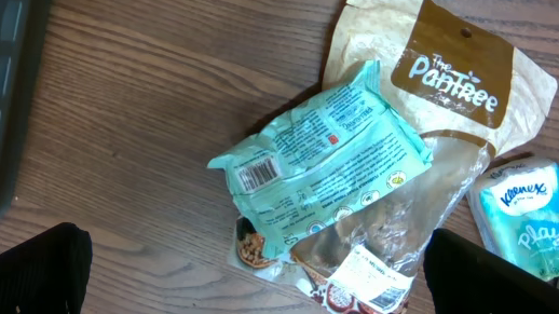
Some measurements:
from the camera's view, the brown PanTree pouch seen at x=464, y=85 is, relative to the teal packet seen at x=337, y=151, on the right.
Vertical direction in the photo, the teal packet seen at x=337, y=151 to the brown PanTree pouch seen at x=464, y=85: up.
